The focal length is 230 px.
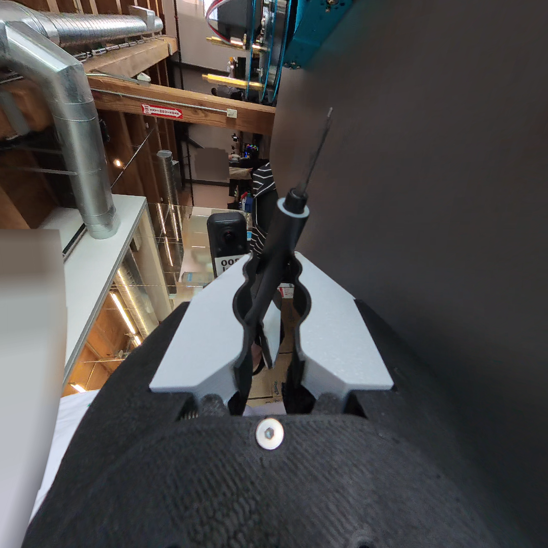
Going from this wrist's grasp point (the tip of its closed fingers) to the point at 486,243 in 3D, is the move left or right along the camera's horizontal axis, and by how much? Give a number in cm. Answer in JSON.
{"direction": "right", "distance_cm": 6.5}

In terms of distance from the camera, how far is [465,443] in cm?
5.2

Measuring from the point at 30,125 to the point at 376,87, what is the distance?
3112 mm

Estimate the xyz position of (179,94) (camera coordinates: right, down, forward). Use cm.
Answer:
(-113.6, -215.1, 275.3)

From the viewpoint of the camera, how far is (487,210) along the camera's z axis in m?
0.07

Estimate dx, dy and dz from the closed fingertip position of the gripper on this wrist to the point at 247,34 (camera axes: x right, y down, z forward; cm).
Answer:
(-2.4, -22.1, 7.2)

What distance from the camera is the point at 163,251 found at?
4.80 metres

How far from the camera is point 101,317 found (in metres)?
3.87

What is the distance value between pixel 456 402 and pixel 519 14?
0.372 feet

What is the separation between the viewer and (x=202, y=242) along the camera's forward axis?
341.5 centimetres

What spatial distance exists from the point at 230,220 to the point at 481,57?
0.22 metres

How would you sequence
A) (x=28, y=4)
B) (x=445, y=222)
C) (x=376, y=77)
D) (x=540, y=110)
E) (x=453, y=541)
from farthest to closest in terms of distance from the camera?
(x=28, y=4) → (x=376, y=77) → (x=445, y=222) → (x=540, y=110) → (x=453, y=541)

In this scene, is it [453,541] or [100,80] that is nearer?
[453,541]

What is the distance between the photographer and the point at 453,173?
0.08 meters

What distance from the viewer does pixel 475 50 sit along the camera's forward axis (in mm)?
73

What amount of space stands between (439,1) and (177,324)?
0.15 metres

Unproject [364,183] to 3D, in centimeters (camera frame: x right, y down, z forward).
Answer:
(5.1, -5.1, 13.0)

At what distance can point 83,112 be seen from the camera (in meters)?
2.10

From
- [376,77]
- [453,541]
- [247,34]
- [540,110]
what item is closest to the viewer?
[453,541]

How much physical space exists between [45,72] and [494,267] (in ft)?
9.93

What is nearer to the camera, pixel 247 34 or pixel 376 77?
pixel 376 77

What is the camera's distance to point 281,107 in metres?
0.34

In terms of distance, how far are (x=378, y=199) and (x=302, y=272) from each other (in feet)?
0.18

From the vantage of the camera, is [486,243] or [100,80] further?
[100,80]

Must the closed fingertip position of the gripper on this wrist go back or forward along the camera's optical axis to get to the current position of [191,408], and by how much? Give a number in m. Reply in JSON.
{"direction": "back", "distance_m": 0.090}

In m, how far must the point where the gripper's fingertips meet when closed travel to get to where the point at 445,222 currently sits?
0.10

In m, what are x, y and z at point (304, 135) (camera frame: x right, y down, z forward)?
(0.031, -0.141, 0.234)
